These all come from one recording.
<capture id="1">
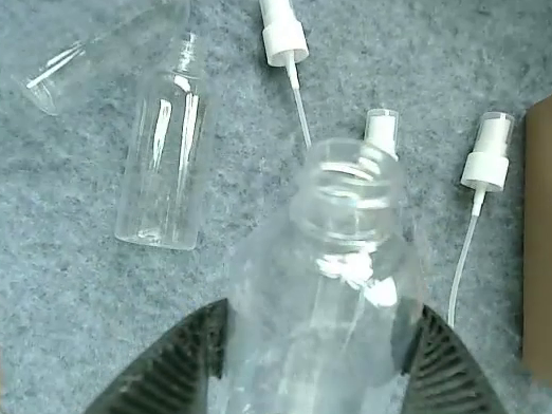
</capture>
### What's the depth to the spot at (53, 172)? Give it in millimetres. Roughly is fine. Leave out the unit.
276

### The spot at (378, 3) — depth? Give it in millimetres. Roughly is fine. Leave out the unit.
278

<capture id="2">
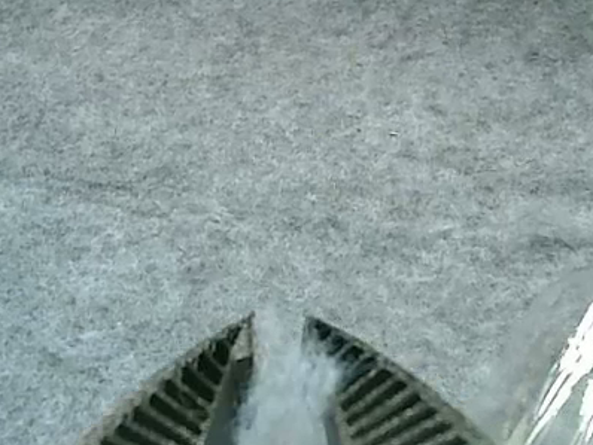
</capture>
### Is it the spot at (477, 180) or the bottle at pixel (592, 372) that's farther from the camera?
spot at (477, 180)

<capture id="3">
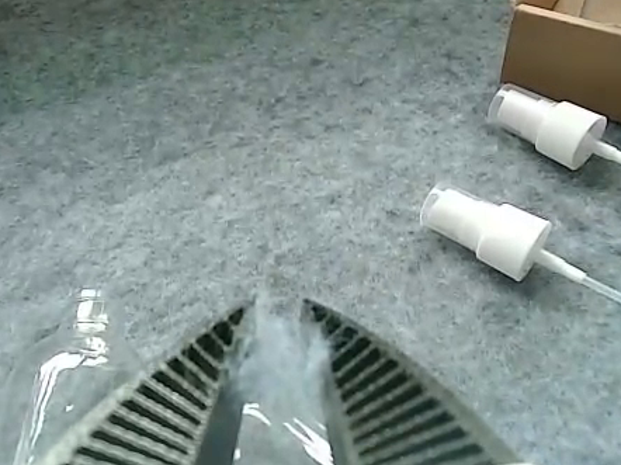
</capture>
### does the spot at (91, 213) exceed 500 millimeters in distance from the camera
No

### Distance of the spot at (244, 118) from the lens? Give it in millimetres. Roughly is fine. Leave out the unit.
304

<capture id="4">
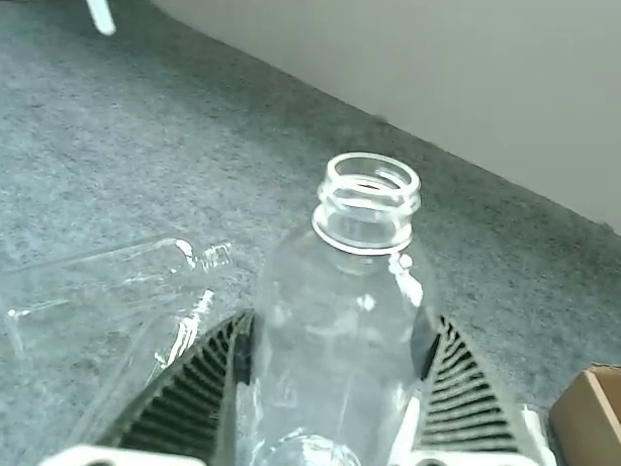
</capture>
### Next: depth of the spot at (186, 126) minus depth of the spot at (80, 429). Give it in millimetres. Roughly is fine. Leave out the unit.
212

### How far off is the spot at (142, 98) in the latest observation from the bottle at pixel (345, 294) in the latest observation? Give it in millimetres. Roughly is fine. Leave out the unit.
397

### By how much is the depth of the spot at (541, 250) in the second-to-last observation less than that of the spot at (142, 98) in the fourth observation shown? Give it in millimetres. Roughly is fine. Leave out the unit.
206

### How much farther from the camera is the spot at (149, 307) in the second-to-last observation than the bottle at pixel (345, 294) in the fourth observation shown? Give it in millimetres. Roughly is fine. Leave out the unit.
134

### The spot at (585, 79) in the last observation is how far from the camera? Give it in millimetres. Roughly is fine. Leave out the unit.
392

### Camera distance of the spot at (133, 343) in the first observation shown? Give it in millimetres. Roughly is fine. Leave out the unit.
269

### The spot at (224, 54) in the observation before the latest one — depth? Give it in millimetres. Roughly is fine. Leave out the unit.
339

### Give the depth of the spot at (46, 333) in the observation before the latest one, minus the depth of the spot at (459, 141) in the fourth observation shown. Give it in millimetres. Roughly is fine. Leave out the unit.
-249

